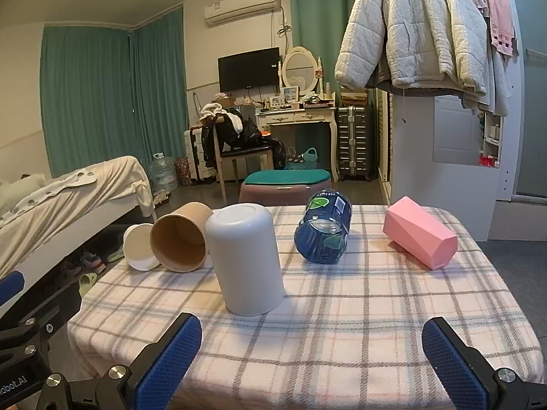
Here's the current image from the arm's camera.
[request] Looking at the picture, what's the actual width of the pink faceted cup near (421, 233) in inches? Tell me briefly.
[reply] 2.3 in or so.
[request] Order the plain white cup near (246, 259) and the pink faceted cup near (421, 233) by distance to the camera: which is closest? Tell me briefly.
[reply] Pretty sure it's the plain white cup.
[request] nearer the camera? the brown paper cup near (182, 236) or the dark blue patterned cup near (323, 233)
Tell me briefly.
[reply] The dark blue patterned cup.
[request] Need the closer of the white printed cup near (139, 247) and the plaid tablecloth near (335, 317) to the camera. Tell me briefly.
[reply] Closer: the plaid tablecloth
